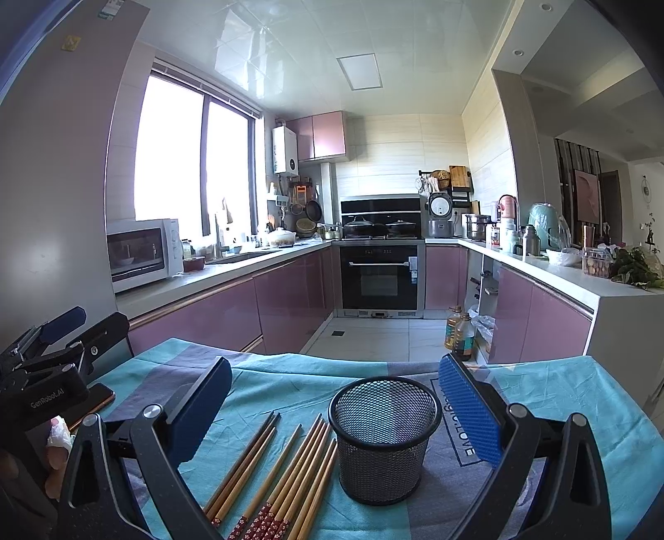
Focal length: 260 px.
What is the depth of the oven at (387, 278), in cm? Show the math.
Actual size ≈ 84.0 cm
Edges: (340, 277), (424, 279)
Size in pixels = √((424 - 340)² + (279 - 277)²) = 84 px
Distance from the camera = focal length · actual size / size in pixels = 260 · 84.0 / 84 = 260.0 cm
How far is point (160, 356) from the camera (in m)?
0.441
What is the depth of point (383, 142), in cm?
261.9
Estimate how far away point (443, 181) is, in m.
2.510
